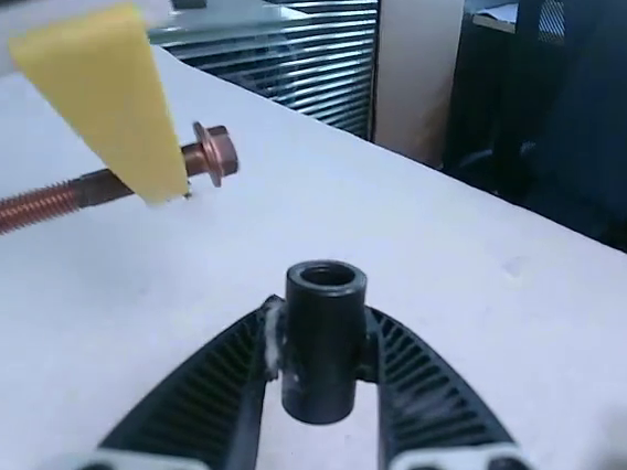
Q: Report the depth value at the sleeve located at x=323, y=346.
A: It's about 0.120 metres away.
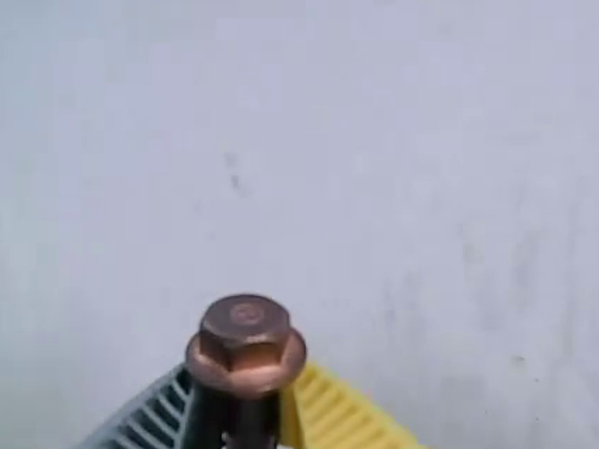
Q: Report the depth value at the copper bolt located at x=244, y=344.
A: It's about 0.108 metres away.
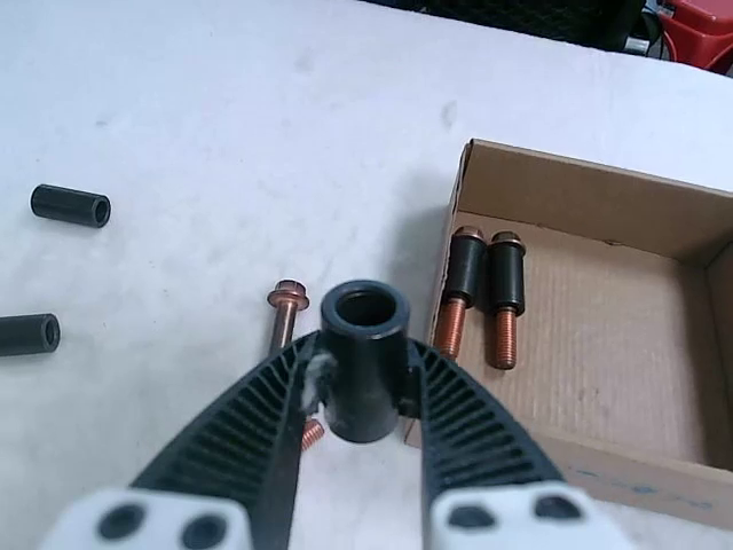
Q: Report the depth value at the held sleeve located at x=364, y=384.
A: It's about 0.118 metres away.
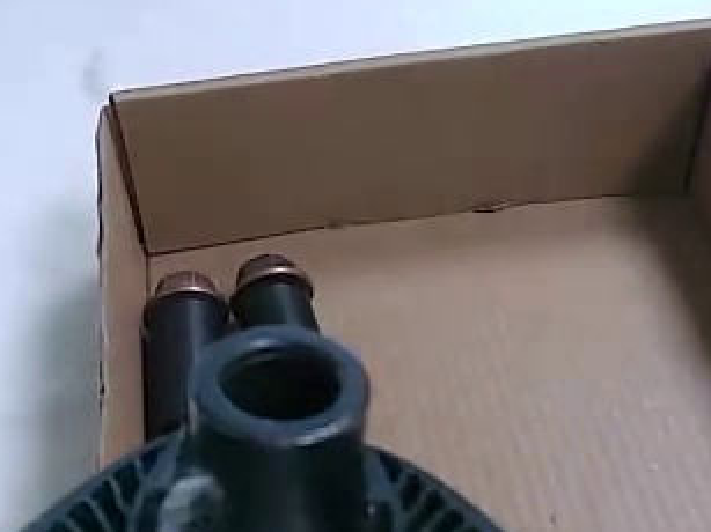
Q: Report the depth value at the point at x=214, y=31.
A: It's about 0.369 metres away.
